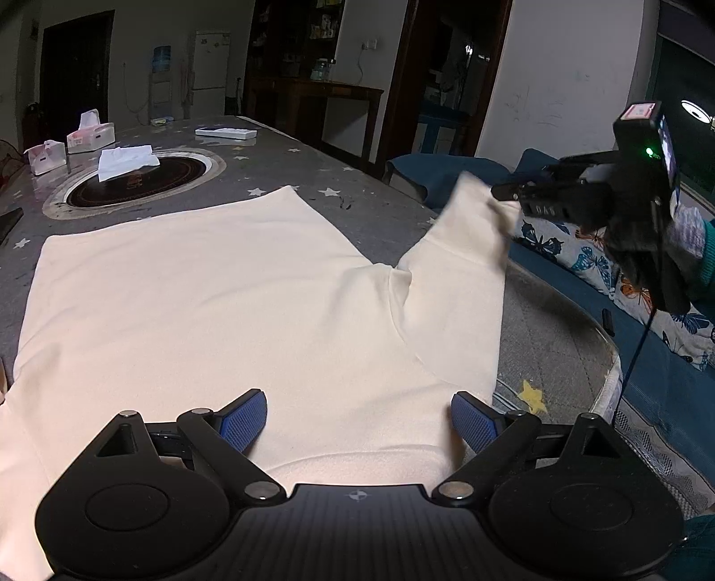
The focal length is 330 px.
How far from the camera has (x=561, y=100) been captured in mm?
1204

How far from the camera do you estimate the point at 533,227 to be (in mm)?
1183

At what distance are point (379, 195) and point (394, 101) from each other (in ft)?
7.244

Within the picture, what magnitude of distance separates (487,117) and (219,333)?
1.993 metres

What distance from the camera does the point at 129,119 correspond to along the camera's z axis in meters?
3.041

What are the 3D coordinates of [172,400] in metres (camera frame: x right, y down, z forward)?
(-0.093, 0.043, 0.143)

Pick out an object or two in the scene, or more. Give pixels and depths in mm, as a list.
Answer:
- white tissue (128, 161): 436 mm
- butterfly-print cushion (581, 259): 1083 mm
- white remote (226, 133): 594 mm
- grey star-patterned table (384, 219): 357 mm
- round dark inset (134, 183): 374 mm
- cream sweatshirt (215, 291): 211 mm

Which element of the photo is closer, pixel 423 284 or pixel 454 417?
pixel 454 417

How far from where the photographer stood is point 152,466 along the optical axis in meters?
0.059

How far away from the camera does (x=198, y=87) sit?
10.227ft

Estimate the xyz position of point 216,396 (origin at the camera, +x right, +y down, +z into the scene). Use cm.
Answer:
(-7.1, 4.1, 15.1)

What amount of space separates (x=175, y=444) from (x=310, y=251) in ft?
0.660

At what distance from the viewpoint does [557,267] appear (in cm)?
112.0

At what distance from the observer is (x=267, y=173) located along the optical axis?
430 mm

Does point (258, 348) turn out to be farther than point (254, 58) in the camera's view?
No

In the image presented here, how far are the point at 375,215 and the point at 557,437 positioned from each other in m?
0.318

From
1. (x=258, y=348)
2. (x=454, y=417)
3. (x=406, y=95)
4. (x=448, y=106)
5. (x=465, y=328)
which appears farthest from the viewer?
(x=448, y=106)

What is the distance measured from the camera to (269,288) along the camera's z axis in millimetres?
221
